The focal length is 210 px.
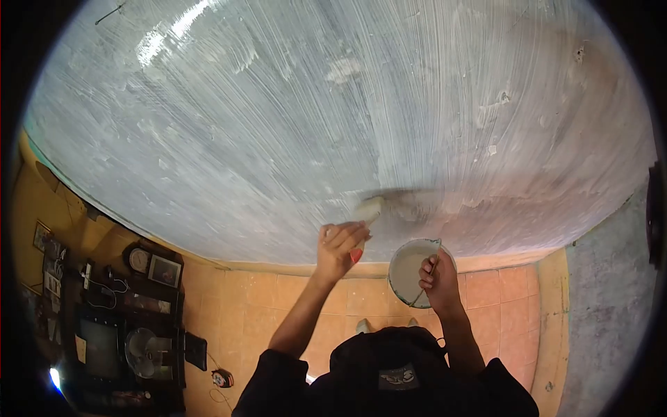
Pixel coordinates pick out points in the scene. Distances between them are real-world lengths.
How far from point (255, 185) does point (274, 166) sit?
0.326ft

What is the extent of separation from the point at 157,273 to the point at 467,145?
262.5 centimetres

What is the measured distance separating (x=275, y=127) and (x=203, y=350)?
2.130m

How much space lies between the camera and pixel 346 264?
394mm

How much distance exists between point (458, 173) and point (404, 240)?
16.00 inches

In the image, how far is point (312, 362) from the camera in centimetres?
132.2

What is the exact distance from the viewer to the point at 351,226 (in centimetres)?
40.9

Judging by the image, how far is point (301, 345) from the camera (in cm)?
41.4

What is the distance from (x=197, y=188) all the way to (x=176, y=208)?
27.0 cm

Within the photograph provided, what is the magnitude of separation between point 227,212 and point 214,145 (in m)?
0.344

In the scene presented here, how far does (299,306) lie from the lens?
418 millimetres

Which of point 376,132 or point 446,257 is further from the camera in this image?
point 446,257

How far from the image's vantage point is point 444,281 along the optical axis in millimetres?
340

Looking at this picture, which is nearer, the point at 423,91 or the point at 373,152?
the point at 423,91

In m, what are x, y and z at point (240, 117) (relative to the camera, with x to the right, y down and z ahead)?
(-0.158, -0.160, 0.298)

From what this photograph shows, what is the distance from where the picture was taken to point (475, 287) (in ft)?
4.347

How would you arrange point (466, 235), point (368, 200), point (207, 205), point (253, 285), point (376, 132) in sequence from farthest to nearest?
point (253, 285)
point (466, 235)
point (207, 205)
point (368, 200)
point (376, 132)

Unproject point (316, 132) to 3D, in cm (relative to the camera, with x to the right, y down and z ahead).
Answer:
(-3.4, -13.7, 33.4)

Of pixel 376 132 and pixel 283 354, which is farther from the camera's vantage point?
pixel 283 354

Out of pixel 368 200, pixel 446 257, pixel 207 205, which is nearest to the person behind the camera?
pixel 446 257

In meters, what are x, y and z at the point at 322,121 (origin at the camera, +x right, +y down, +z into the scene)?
(-0.023, -0.147, 0.310)

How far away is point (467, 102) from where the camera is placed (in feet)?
0.791

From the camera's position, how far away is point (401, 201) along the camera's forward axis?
0.522 m
